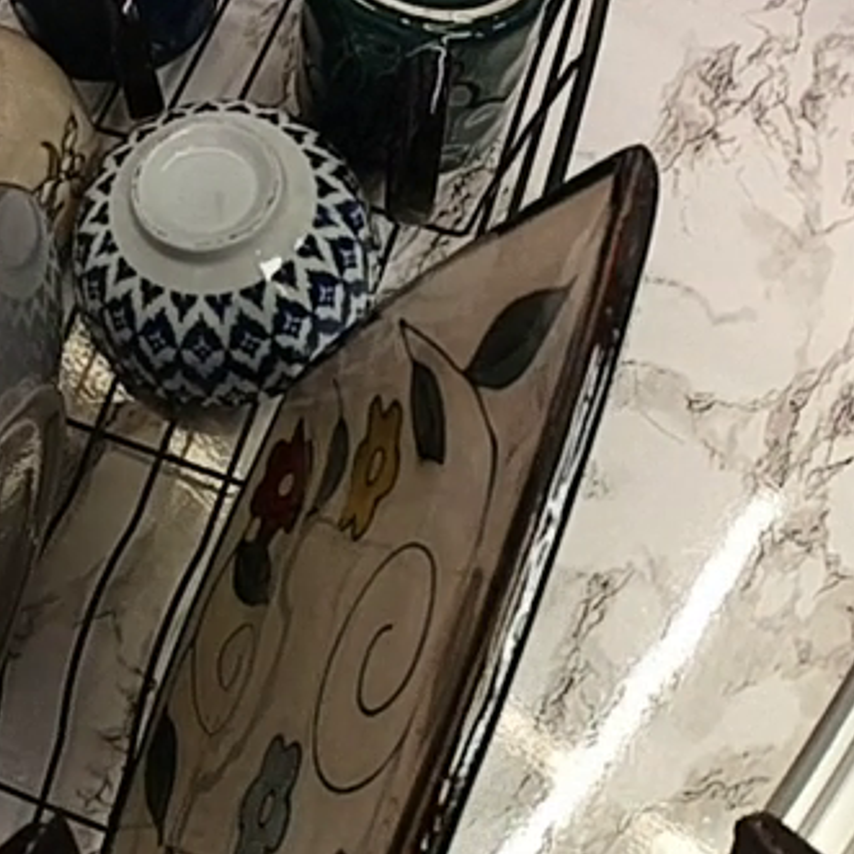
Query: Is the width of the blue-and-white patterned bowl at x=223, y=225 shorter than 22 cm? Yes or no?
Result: yes
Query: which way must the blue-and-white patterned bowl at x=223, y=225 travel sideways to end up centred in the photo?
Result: right
